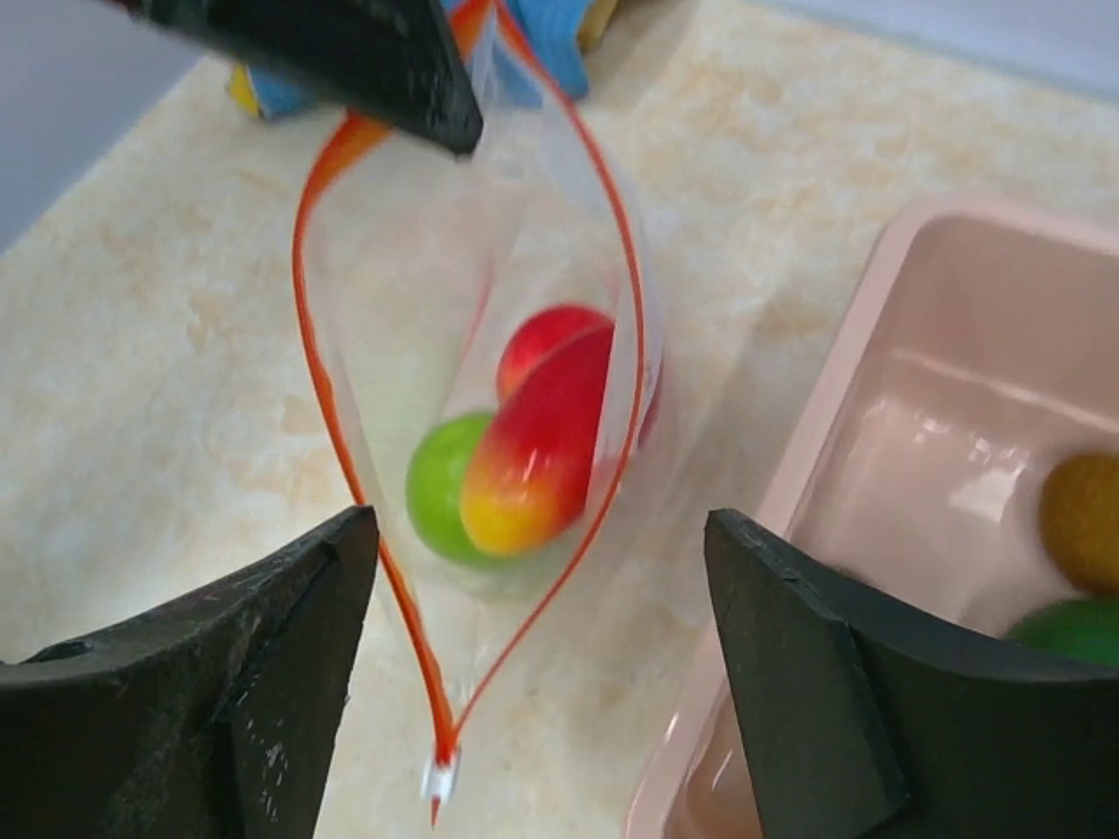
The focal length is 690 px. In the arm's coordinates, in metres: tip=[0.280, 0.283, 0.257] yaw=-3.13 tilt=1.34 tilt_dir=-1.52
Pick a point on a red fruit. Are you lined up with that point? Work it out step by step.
Red fruit: pixel (556, 324)
Where the gripper would land if lowered vertically: (611, 664)
Error right in the image ≈ -0.017 m
Error up in the image ≈ 0.159 m
Image right, in the arm's axes = (cos(yaw), sin(yaw)) = (cos(-3.13), sin(-3.13)) = (-1.000, -0.012)
Image up, in the arm's axes = (-sin(yaw), cos(yaw)) = (0.012, -1.000)
Move = error right * image right + error up * image up = -0.017 * (-1.000, -0.012) + 0.159 * (0.012, -1.000) = (0.019, -0.159) m
Goal = tip + move = (0.280, 0.283) + (0.019, -0.159) = (0.299, 0.124) m
Length of the move = sqrt(0.019^2 + (-0.159)^2) = 0.160 m
Lined up (within 0.02 m)? 0.160 >= 0.02, so no
